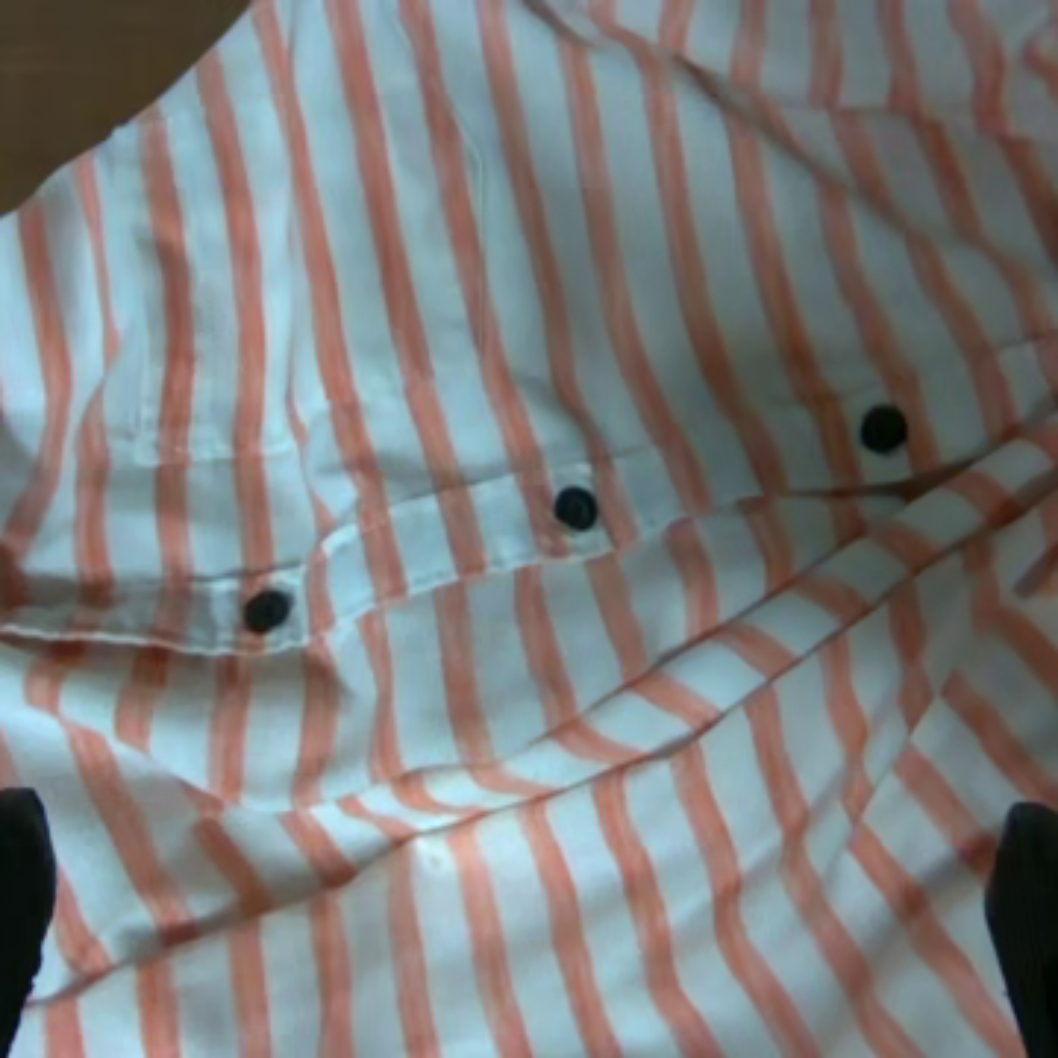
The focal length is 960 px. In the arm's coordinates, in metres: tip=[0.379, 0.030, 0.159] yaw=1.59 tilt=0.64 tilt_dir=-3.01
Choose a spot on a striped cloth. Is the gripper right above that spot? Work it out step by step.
Striped cloth: pixel (589, 351)
Spot straight below the gripper: (573, 784)
Gap right in the picture ≈ 0.005 m
Gap up in the picture ≈ 0.122 m
Picture right, in the arm's axes = (cos(yaw), sin(yaw)) = (cos(1.59), sin(1.59)) = (-0.019, 1.000)
Picture up, in the arm's axes = (-sin(yaw), cos(yaw)) = (-1.000, -0.019)
Move = gap right * picture right + gap up * picture up = 0.005 * (-0.019, 1.000) + 0.122 * (-1.000, -0.019) = (-0.122, 0.003) m
Target = tip + move = (0.379, 0.030) + (-0.122, 0.003) = (0.257, 0.033) m
Length of the move = sqrt((-0.122)^2 + 0.003^2) = 0.122 m
Lined up (within 0.02 m)? 0.122 >= 0.02, so no
